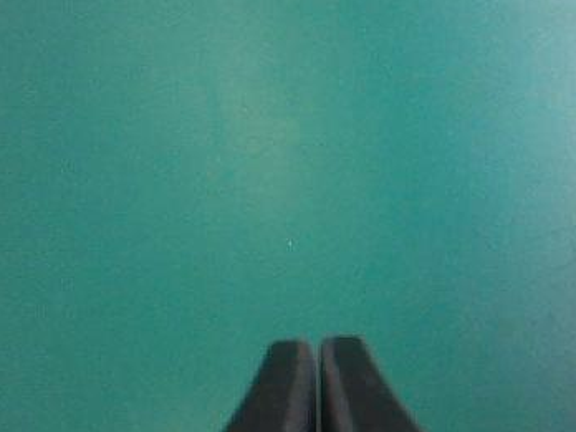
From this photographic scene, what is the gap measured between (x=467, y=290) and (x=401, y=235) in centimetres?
3.9

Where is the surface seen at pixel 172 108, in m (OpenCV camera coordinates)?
(-0.061, -0.058, 0.437)

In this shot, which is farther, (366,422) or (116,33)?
(116,33)

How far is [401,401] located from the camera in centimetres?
34.4

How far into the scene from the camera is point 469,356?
0.34 meters

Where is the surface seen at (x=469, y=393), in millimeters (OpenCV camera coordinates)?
(74, 72, 335)

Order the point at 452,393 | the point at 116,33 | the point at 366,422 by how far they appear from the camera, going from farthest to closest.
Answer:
the point at 116,33 → the point at 452,393 → the point at 366,422

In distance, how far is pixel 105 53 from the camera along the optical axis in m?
0.47

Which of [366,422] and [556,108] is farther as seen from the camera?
[556,108]

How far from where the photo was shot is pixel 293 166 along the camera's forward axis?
0.40 meters

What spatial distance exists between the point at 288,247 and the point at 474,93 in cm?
11.2

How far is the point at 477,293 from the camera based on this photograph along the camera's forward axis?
1.133 feet

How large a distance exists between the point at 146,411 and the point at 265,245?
95 mm

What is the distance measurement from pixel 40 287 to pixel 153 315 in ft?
0.23

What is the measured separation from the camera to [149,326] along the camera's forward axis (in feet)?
1.32

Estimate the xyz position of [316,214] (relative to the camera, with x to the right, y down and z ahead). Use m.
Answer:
(0.014, -0.001, 0.385)

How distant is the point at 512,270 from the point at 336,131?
0.355 ft

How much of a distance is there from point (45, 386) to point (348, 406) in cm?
35.0

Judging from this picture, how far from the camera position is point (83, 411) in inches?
15.84

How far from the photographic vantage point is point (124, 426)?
0.39 m

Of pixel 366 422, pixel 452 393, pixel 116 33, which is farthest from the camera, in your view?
pixel 116 33

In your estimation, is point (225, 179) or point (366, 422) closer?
point (366, 422)

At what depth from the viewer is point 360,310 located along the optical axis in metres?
0.36
